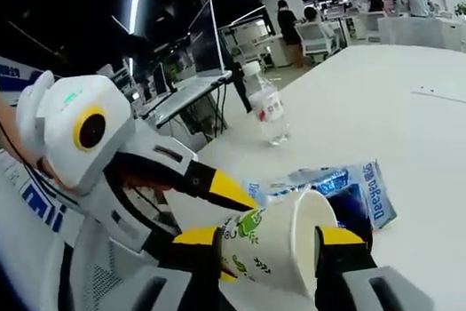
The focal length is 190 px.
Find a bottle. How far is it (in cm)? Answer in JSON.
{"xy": [263, 93], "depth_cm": 33.4}
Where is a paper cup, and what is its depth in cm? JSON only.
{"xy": [268, 247], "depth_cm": 8.8}
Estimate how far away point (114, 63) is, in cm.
318.9
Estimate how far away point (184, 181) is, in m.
0.135
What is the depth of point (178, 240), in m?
0.082
